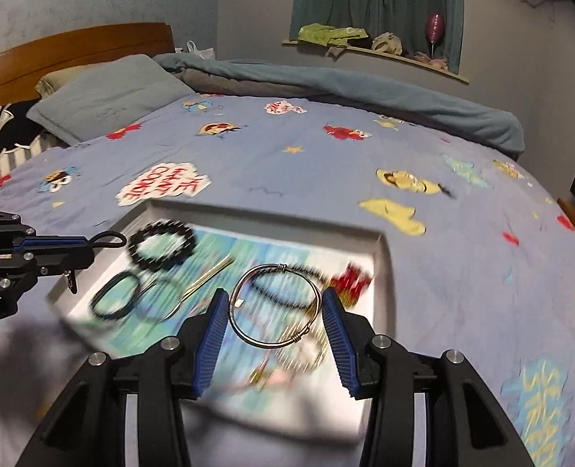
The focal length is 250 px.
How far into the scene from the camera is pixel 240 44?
5.967 feet

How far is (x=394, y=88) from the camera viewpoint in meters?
0.859

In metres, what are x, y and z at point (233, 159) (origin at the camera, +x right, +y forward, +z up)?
(-0.100, 0.457, 0.139)

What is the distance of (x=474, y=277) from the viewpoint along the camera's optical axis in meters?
0.235

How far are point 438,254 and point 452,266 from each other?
25mm

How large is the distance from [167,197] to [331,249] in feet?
0.817

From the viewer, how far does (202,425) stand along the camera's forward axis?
0.125m

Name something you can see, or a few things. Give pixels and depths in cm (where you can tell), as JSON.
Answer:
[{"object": "rolled blanket", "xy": [358, 86], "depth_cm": 89.3}, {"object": "pillow", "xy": [107, 95], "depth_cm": 66.0}, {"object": "tray", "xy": [382, 260], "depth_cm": 22.8}, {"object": "silver bangle", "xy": [274, 304]}]

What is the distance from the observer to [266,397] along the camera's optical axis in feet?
0.482

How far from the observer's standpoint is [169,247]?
0.878 ft

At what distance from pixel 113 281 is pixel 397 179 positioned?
46.5 cm

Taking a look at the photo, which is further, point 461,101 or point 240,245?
point 461,101

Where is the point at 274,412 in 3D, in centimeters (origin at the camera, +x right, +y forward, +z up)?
(-0.7, 13.8, -11.9)

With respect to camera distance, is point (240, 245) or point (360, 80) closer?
point (240, 245)

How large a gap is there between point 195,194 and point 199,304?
19.8 centimetres

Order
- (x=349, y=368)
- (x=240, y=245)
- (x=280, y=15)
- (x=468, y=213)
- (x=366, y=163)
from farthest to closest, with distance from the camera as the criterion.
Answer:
(x=280, y=15) → (x=366, y=163) → (x=468, y=213) → (x=240, y=245) → (x=349, y=368)

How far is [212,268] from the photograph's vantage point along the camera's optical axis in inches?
9.63

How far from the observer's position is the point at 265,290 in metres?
0.226
